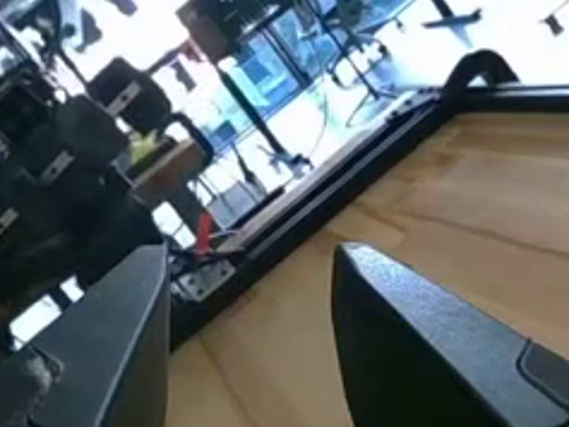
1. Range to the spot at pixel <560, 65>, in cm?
332.7 centimeters
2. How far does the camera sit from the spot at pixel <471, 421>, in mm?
72 millimeters
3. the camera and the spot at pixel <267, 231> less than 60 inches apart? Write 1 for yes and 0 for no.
1
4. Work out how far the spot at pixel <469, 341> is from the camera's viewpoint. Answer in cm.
8.0 centimeters
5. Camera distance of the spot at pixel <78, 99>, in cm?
57.6 centimeters
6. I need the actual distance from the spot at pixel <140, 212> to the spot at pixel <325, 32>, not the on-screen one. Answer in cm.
389.2 centimeters
